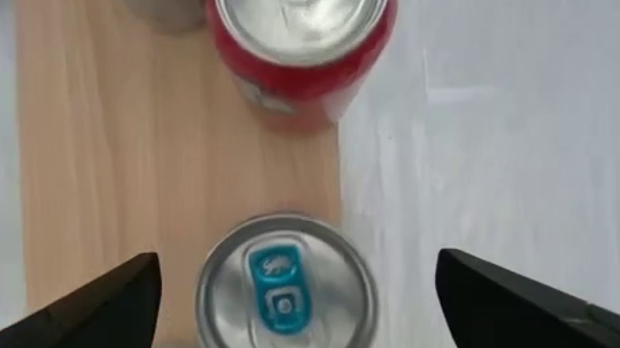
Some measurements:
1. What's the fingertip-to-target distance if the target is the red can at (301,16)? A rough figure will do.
My estimate: 8 centimeters.
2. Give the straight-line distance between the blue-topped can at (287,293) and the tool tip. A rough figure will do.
1 centimeter.
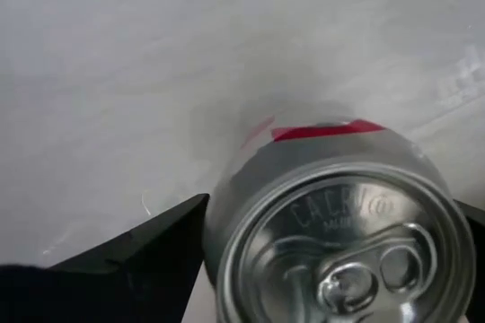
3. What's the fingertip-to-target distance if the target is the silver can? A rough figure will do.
My estimate: 4 centimeters.
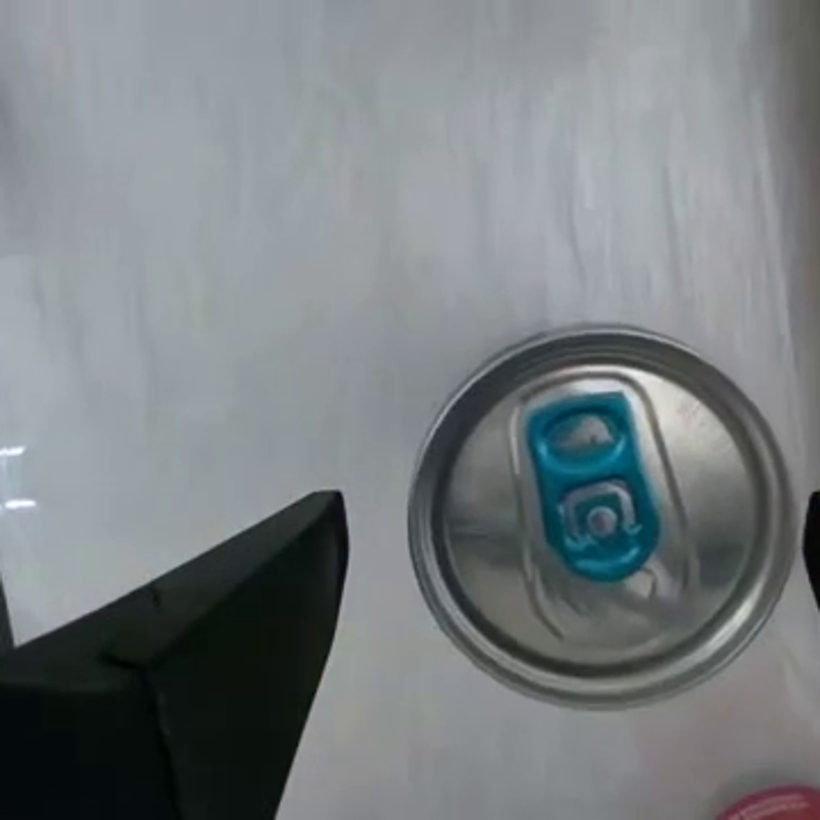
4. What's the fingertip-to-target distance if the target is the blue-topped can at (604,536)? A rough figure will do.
My estimate: 1 centimeter.
